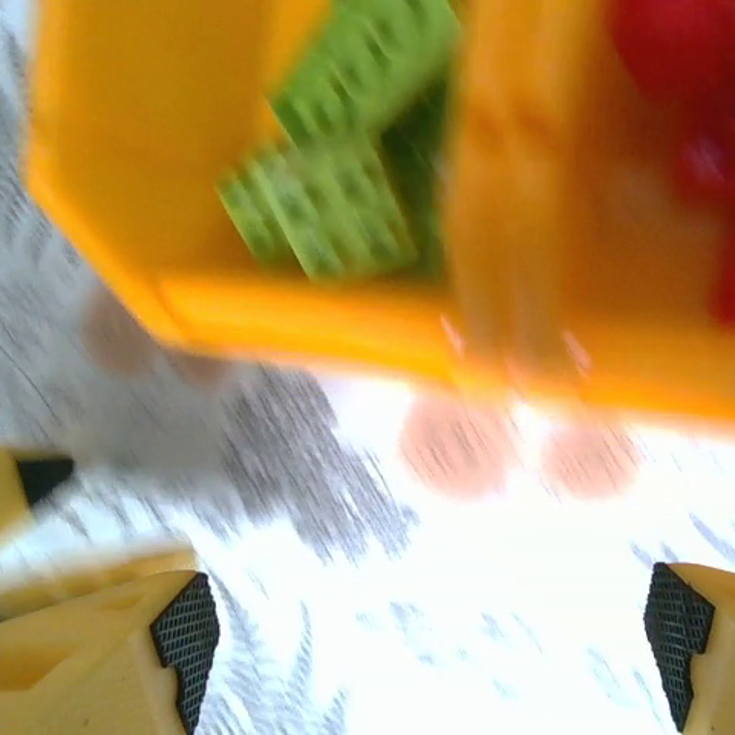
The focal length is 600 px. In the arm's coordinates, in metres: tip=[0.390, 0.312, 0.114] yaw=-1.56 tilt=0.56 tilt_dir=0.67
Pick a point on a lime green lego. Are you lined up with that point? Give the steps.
Lime green lego: pixel (380, 52)
Where the gripper would land: (541, 479)
Error right in the picture ≈ -0.036 m
Error up in the picture ≈ 0.120 m
Picture right, in the arm's axes = (cos(yaw), sin(yaw)) = (cos(-1.56), sin(-1.56)) = (0.011, -1.000)
Picture up, in the arm's axes = (-sin(yaw), cos(yaw)) = (1.000, 0.011)
Move = error right × picture right + error up × picture up = -0.036 × (0.011, -1.000) + 0.120 × (1.000, 0.011) = (0.120, 0.037) m
New position = tip + move = (0.390, 0.312) + (0.120, 0.037) = (0.510, 0.349) m
Length of the move = √(0.120² + 0.037²) = 0.126 m
Lined up (within 0.02 m)? 0.126 ≥ 0.02, so no
